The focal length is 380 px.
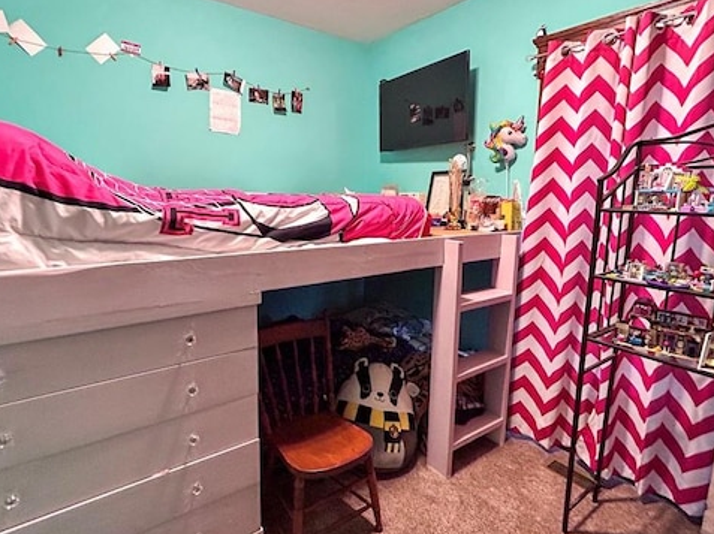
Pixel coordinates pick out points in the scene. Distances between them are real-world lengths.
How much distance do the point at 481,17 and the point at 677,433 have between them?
2381 millimetres

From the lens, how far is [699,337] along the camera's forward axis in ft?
4.64

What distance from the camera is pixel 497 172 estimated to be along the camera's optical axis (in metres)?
2.36

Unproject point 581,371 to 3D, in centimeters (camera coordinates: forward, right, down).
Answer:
(155, 87, 40)

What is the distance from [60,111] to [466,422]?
2.79m

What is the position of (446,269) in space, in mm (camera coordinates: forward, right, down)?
(1895, 432, 11)

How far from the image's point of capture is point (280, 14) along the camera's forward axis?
2548 millimetres

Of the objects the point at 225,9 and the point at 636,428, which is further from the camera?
the point at 225,9

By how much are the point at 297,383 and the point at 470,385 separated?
1.09 m

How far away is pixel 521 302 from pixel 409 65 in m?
1.87

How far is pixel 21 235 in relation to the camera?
938mm

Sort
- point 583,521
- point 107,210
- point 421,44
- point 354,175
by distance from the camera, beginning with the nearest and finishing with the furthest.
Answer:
1. point 107,210
2. point 583,521
3. point 421,44
4. point 354,175

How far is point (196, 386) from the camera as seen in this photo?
124 centimetres

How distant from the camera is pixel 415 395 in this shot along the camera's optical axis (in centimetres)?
210

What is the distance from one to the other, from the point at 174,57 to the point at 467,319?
8.15 feet

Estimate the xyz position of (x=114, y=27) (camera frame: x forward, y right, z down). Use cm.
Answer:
(207, -137, -135)

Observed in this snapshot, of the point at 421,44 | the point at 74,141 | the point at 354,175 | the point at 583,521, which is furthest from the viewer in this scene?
the point at 354,175

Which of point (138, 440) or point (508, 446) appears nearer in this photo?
point (138, 440)

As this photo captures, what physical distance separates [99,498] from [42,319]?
571mm

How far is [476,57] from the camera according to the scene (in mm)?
2370

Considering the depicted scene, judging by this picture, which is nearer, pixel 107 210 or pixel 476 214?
pixel 107 210

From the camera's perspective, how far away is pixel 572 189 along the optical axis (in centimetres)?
192

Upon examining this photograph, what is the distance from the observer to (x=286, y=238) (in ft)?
4.70
